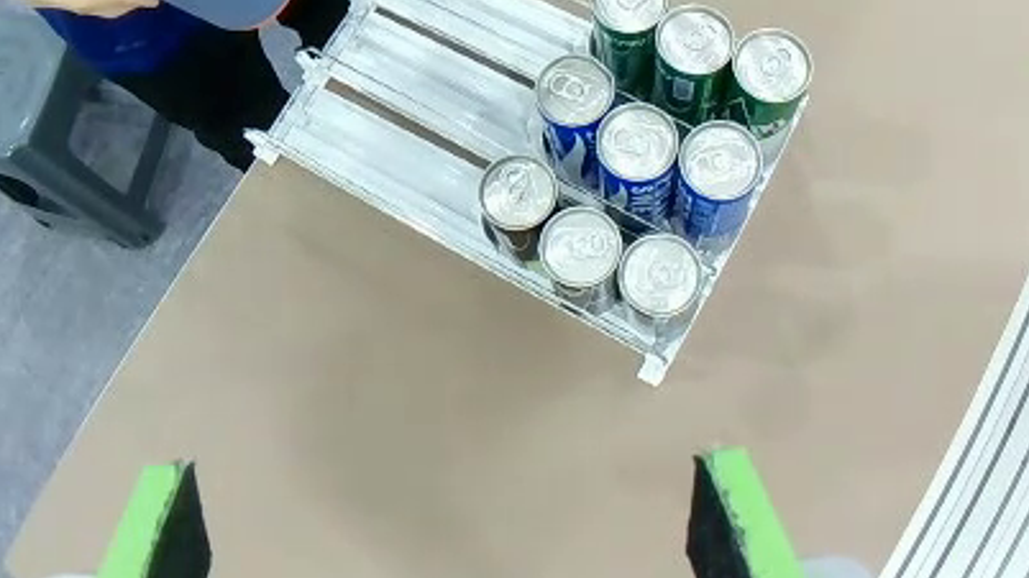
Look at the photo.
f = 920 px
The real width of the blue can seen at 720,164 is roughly 4.6 centimeters.
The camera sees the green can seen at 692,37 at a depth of 57.7 centimeters.
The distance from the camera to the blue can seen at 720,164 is 54.7 centimeters.
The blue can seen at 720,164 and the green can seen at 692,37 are 8.9 centimeters apart.
